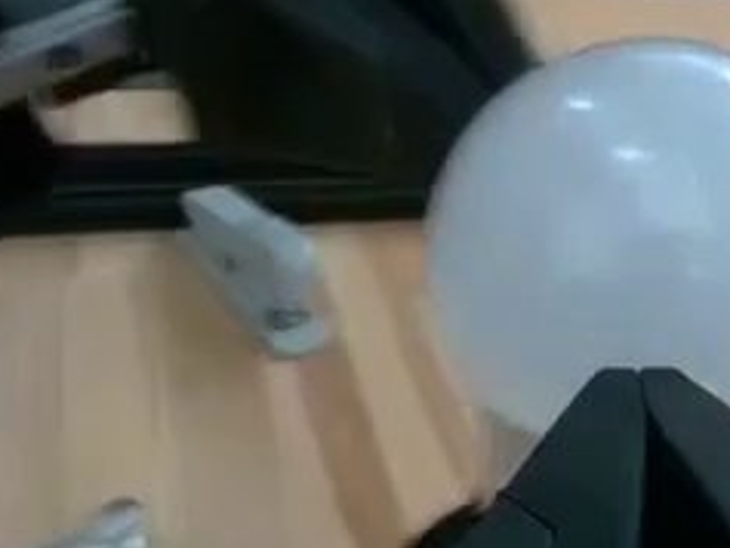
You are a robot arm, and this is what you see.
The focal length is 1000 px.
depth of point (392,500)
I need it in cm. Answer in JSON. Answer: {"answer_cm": 45.6}
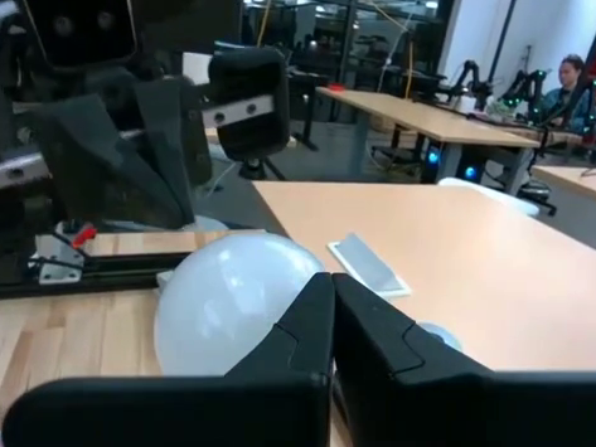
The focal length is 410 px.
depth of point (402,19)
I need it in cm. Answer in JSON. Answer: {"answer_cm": 447.2}
